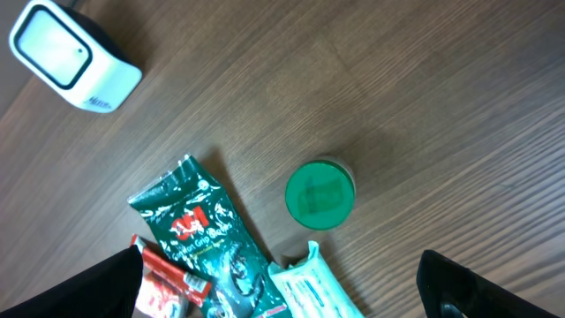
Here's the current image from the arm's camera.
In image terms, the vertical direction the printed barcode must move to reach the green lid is up.
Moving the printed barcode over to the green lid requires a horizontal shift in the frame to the right.
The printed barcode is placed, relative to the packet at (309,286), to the left in this shot.
